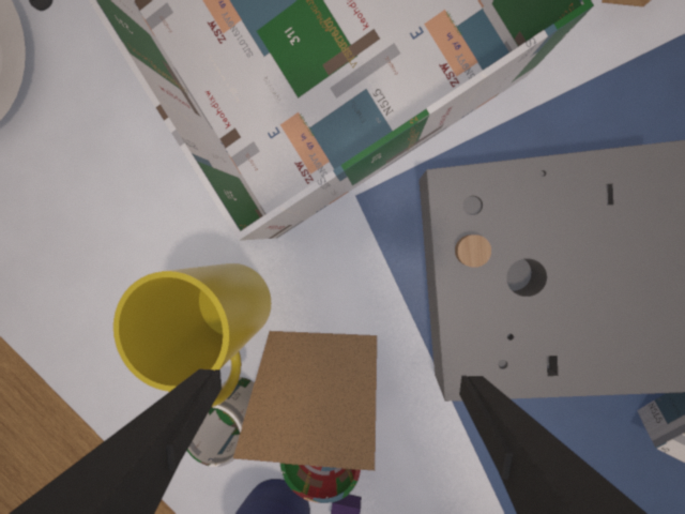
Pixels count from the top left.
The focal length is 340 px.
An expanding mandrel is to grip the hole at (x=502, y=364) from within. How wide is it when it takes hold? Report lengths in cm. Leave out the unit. 0.8
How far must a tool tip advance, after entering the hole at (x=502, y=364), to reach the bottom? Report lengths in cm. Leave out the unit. 0.4
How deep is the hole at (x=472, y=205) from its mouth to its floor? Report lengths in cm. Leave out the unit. 0.5
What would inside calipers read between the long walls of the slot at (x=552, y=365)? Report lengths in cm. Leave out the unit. 0.8
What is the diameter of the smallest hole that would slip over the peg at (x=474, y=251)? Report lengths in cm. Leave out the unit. 2.5
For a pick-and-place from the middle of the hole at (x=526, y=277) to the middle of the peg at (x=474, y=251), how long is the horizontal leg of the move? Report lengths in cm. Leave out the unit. 4.8
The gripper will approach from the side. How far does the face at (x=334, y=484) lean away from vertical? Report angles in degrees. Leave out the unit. 26
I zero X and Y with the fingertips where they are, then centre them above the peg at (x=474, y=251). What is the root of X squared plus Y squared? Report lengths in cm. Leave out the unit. 9.6
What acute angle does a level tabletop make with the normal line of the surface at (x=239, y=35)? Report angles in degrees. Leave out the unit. 90
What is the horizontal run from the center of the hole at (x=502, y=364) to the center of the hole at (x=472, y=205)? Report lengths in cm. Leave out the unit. 12.9
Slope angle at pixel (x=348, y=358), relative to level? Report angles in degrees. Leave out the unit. 50
